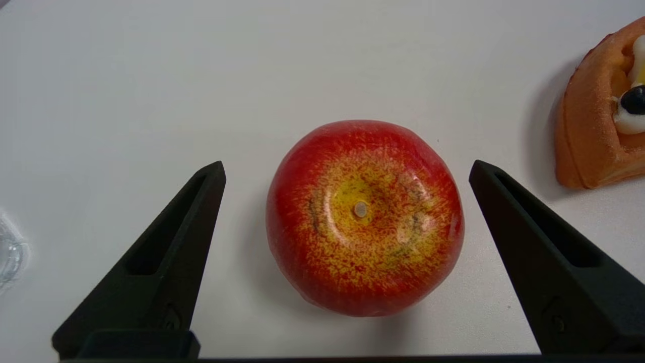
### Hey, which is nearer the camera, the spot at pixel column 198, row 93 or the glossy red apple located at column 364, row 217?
The glossy red apple located at column 364, row 217

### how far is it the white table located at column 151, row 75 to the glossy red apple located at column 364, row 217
18.7 cm

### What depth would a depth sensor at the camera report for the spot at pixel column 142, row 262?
7.9 cm

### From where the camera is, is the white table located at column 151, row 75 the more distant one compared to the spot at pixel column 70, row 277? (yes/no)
Yes

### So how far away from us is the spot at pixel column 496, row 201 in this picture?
10.5 cm

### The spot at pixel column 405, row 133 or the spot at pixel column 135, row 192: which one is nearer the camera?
The spot at pixel column 405, row 133

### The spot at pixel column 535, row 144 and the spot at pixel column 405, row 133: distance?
11.7 cm

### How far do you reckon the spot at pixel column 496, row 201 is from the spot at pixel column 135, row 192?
18.1 cm

